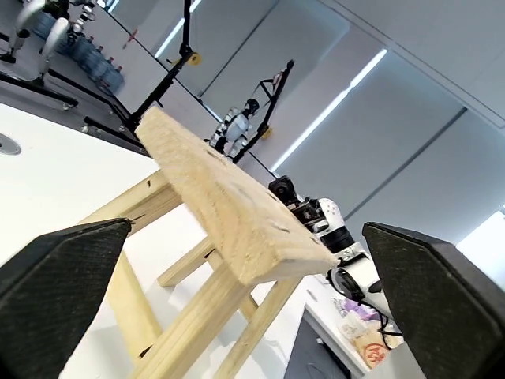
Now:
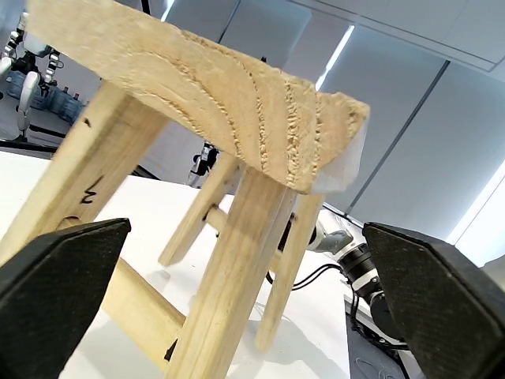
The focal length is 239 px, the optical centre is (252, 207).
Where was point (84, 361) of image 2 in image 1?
hidden
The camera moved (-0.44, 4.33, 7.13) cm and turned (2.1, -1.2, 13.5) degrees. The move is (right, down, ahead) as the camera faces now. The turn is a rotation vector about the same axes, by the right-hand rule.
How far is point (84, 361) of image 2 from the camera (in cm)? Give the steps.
Same point in image 1: hidden, so can't triangulate
Depth by eye ≈ 20.2 cm
